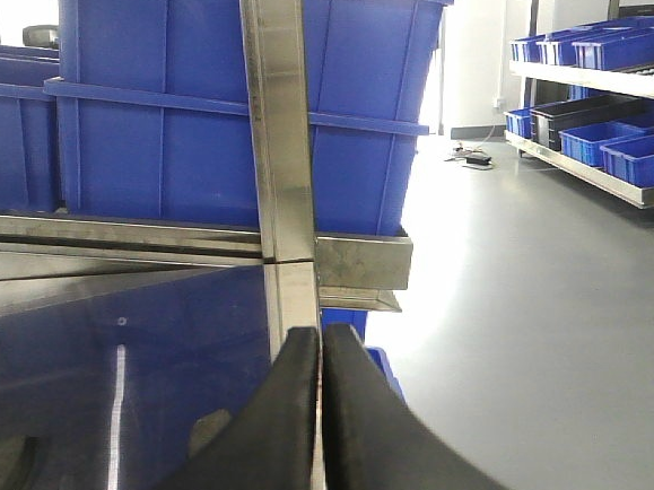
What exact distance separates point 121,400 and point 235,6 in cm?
46.0

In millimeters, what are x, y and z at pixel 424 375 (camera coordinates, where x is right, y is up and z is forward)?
(315, -423, 1842)

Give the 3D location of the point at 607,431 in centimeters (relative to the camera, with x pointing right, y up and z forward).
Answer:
(75.9, -50.6, 156.2)

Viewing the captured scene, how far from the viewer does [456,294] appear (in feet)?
7.743

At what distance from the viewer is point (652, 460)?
1456mm

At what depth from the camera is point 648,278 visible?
241.4 centimetres

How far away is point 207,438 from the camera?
36.2 cm

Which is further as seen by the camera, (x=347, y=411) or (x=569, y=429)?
(x=569, y=429)

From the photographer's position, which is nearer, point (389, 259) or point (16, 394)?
point (16, 394)

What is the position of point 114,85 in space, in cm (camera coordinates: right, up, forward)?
(-25.8, 19.5, 67.9)

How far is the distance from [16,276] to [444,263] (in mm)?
2198

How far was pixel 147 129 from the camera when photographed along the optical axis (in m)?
0.702

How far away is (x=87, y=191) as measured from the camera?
72.8 cm

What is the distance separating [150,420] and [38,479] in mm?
77

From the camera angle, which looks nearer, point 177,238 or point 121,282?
point 121,282

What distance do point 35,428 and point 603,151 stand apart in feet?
11.146

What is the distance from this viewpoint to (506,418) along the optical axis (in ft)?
5.367

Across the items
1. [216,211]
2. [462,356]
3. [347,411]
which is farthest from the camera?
[462,356]

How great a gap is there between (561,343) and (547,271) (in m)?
0.613

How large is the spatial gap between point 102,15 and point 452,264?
2.191 meters

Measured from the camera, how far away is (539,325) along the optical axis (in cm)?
209.8

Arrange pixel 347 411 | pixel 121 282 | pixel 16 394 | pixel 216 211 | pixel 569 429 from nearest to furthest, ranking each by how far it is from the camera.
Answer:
pixel 347 411 → pixel 16 394 → pixel 121 282 → pixel 216 211 → pixel 569 429

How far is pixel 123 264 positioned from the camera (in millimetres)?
667
